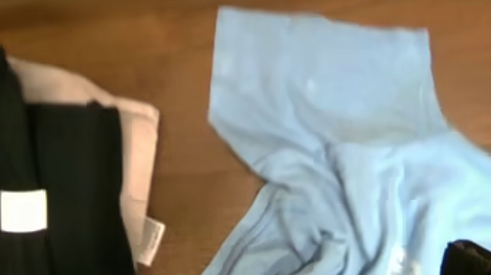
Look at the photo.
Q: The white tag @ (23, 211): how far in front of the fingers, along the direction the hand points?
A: 6.7in.
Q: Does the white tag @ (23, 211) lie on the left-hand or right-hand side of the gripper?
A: Left.
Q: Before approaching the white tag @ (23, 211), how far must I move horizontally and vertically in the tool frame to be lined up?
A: Left by 5.3in / down by 5.3in.
